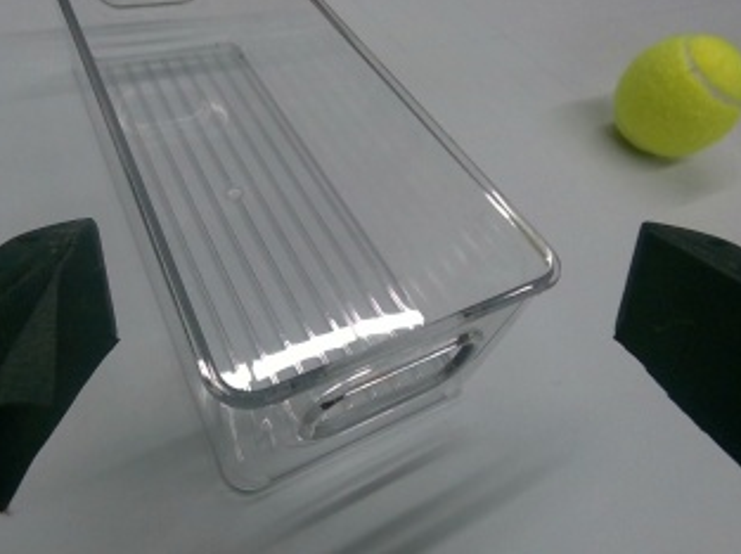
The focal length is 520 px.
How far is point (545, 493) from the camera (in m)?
0.18
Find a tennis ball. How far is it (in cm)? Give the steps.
Pixel: (682, 91)
Edges: (641, 54), (723, 136)
Apparent span = sqrt((723 - 641)^2 + (136 - 54)^2) = 116 px
True span ≈ 6.4 cm
Distance from the camera = focal length * true span / apparent span = 520 * 6.4 / 116 = 28.7 cm
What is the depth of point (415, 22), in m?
0.37
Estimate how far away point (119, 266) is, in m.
0.21
